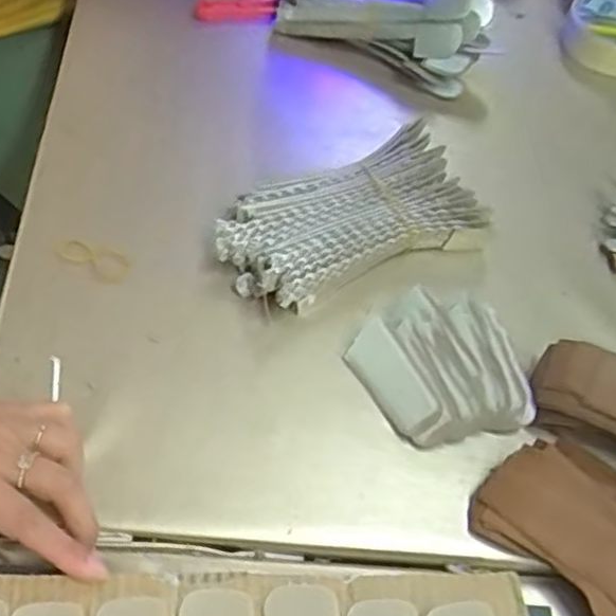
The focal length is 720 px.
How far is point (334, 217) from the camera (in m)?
0.464
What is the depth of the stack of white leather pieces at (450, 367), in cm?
42.7
